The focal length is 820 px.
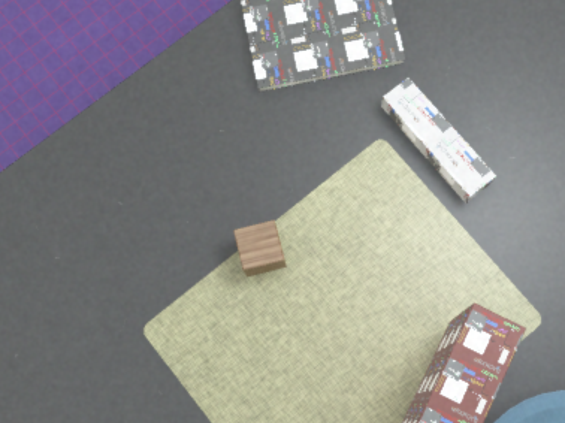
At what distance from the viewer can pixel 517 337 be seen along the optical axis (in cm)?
83.5

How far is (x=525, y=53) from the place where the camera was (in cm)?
110.9

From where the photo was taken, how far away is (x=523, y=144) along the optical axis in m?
1.08

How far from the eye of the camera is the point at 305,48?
1116mm

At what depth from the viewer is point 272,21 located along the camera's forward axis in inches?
44.41

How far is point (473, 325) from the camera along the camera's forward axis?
2.759 feet

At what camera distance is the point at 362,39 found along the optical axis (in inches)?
43.84

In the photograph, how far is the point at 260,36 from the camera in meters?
1.12

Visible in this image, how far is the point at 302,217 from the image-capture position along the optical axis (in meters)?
1.07
